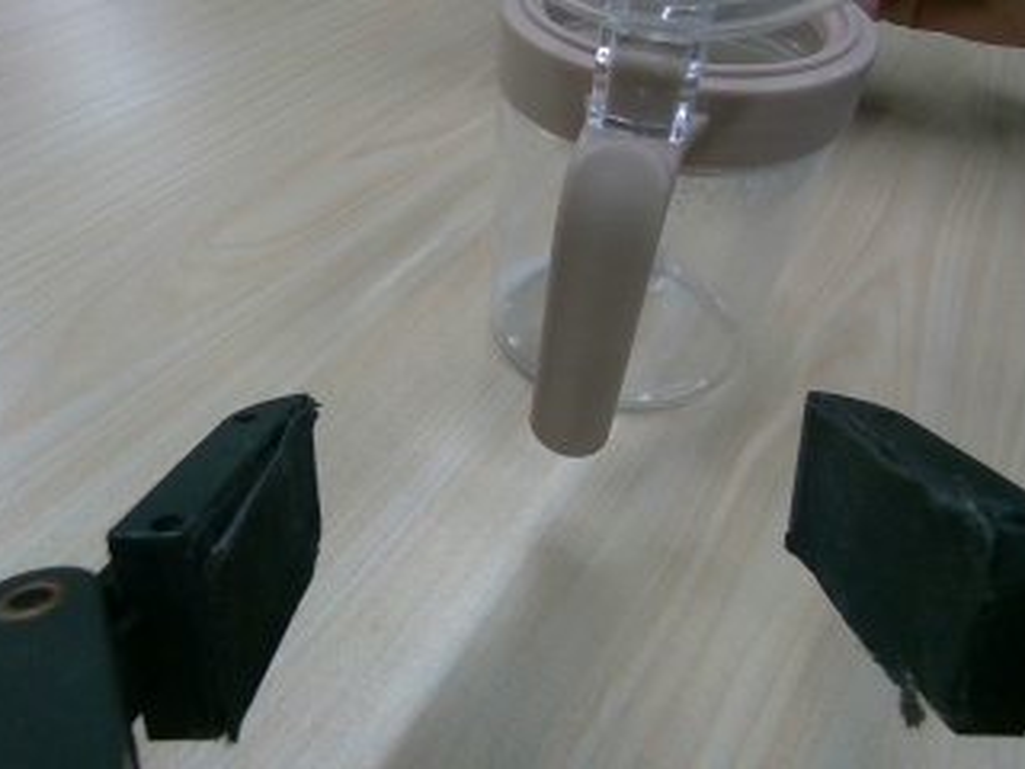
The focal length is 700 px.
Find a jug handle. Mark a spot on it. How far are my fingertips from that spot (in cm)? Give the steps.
Where the fingertips would meet: at (562, 431), depth ≈ 11.4 cm
Jug handle: at (623, 168), depth ≈ 11.5 cm
Ahead = object depth − fingertip depth = 11.5 − 11.4 = 0.1 cm
Right of the fingertips ≈ 1.0 cm
Down from the fingertips ≈ -4.3 cm
Straight-line distance = √(ahead² + right² + down²) = √(0.1² + 1.0² + (-4.3)²) = 4.4 cm
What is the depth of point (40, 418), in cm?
18.6
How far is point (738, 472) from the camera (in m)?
0.183
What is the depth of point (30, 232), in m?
0.238
